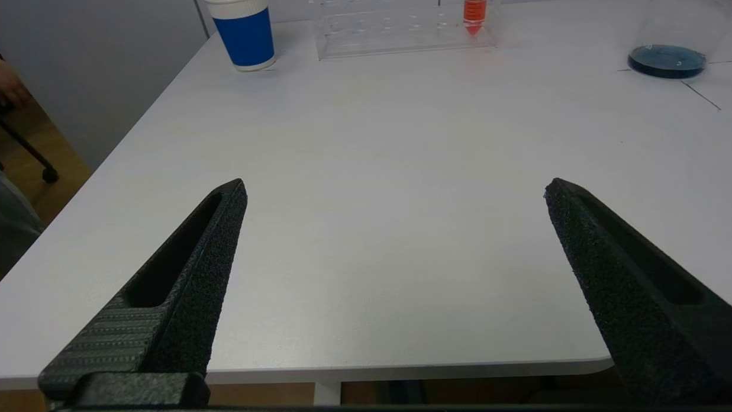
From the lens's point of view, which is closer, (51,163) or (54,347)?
(54,347)

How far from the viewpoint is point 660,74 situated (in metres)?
0.411

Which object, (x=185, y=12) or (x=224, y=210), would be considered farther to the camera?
(x=185, y=12)

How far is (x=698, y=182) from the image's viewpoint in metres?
0.291

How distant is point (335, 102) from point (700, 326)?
0.405 metres

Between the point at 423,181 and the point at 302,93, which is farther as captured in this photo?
the point at 302,93

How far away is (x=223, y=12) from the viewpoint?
1.511 ft

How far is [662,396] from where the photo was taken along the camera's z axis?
2.78 inches

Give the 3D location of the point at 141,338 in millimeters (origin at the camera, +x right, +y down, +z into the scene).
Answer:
(-40, 24, 68)

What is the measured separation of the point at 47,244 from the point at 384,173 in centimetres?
28.3

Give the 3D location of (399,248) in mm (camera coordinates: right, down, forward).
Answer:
(24, 30, 272)

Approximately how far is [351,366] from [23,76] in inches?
37.19

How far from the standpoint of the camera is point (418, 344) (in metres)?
0.219

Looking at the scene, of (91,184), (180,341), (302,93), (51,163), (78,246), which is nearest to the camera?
(180,341)

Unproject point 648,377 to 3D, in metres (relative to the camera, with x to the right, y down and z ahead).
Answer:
(0.056, 0.034, 0.075)

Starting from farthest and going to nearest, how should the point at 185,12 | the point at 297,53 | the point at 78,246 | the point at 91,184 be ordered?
the point at 185,12
the point at 297,53
the point at 91,184
the point at 78,246

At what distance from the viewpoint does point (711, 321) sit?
6.9cm

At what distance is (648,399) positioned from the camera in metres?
0.074

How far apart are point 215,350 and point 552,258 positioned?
22.1cm

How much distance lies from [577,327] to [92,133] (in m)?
1.023

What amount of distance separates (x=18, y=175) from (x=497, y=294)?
236.1cm

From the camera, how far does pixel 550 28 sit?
0.547 m

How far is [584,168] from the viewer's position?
1.033ft
